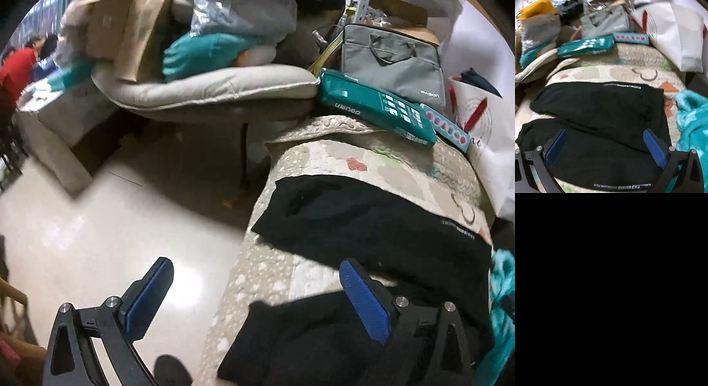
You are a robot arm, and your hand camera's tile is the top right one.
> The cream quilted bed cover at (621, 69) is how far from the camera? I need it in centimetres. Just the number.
39.0
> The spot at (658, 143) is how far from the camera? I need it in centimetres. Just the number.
7.1
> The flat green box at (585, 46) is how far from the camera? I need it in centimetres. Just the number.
39.3
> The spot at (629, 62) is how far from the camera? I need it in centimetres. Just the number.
42.5
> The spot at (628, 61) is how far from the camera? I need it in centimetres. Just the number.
42.4
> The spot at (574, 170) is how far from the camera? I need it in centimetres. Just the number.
15.1
